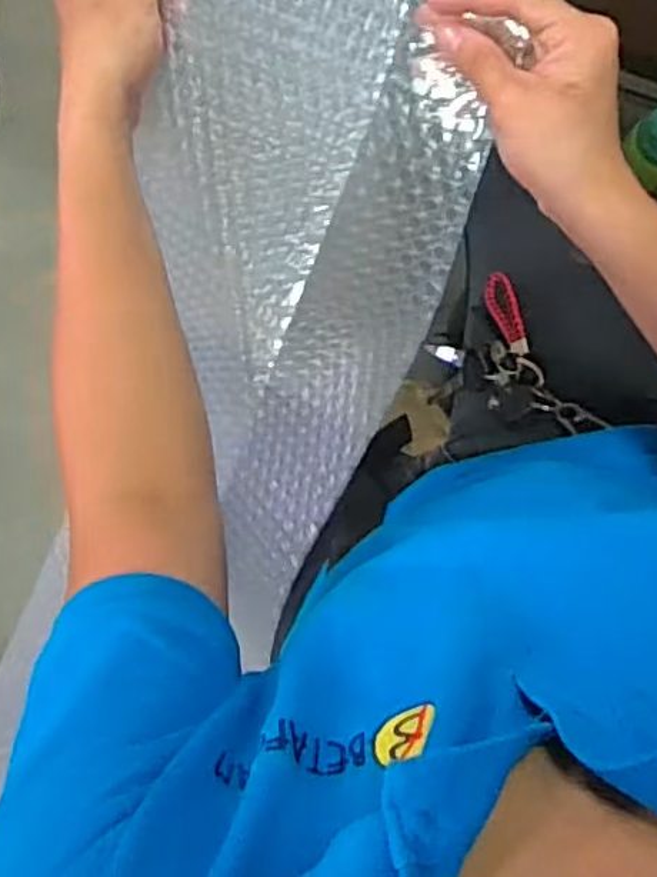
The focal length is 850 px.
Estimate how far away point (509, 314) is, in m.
0.583
